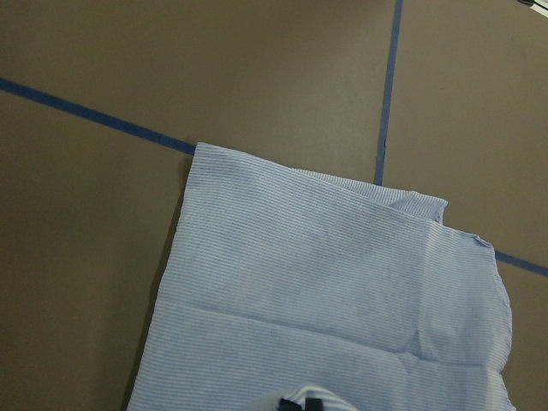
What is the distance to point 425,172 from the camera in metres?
0.44

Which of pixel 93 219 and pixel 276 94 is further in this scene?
pixel 276 94

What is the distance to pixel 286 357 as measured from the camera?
33.5 centimetres

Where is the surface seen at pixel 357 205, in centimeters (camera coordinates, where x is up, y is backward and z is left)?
(0.2, -38.8, -8.1)

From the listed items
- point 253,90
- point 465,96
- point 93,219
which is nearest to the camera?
point 93,219

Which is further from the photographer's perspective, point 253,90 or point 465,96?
point 465,96

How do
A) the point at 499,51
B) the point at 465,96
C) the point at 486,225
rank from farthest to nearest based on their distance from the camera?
the point at 499,51, the point at 465,96, the point at 486,225

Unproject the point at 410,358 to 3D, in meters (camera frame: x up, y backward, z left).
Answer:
(-0.140, -0.370, -0.126)

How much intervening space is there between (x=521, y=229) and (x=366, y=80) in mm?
251

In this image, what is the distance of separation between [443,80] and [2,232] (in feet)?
1.60

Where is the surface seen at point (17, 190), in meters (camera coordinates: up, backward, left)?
(0.013, -0.305, 0.197)

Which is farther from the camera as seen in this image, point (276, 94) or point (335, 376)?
point (276, 94)

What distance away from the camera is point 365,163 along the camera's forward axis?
16.41 inches

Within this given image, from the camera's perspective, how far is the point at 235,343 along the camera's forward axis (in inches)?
12.78

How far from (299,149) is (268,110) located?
1.93 inches

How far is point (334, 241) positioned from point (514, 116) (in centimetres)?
32.7

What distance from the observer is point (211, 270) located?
330 mm

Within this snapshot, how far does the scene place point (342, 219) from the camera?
379 mm

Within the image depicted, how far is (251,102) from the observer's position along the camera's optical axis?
1.286 ft

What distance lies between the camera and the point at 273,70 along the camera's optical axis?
0.41 metres

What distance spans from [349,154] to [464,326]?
8.20 inches

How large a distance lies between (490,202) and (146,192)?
37.7 centimetres

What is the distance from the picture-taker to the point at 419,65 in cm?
48.3
